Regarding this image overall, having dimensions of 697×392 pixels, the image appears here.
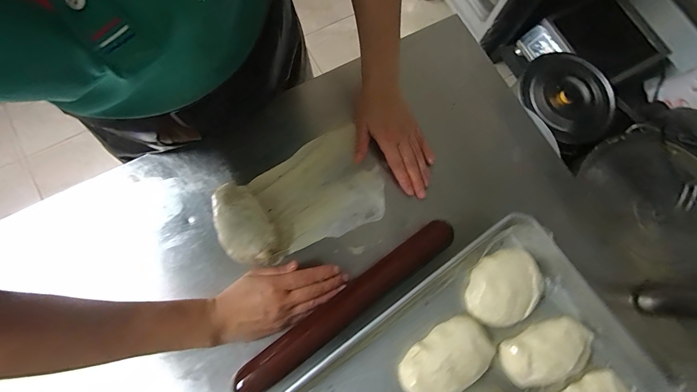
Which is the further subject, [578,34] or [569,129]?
[578,34]

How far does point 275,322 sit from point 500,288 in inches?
11.39

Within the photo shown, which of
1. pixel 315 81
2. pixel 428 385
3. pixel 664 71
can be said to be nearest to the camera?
pixel 428 385

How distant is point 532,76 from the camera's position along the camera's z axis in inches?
45.05

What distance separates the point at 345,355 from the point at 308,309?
0.09m

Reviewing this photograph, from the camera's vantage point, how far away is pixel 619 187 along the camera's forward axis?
0.96 metres

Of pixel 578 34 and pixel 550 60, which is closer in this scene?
pixel 550 60

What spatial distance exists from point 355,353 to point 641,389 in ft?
1.17

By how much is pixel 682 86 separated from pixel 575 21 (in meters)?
0.45

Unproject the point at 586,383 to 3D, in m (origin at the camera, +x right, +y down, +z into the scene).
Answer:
(0.298, 0.235, 0.412)

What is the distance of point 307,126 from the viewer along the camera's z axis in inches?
24.76

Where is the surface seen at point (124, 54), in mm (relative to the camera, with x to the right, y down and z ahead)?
(-142, -89, 208)

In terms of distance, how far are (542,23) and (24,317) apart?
1.67m

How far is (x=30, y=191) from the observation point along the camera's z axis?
1258 millimetres

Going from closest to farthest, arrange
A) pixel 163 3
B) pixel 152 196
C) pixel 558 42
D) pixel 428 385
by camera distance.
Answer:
pixel 163 3
pixel 428 385
pixel 152 196
pixel 558 42

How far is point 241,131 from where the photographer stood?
23.54 inches

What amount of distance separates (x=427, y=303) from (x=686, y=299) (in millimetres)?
311

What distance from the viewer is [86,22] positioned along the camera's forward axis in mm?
181

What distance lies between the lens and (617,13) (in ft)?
4.21

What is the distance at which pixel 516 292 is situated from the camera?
0.42 metres

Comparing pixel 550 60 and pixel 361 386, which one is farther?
pixel 550 60

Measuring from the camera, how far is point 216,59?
0.30 m

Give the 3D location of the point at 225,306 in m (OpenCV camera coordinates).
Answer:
(-0.142, 0.127, 0.379)
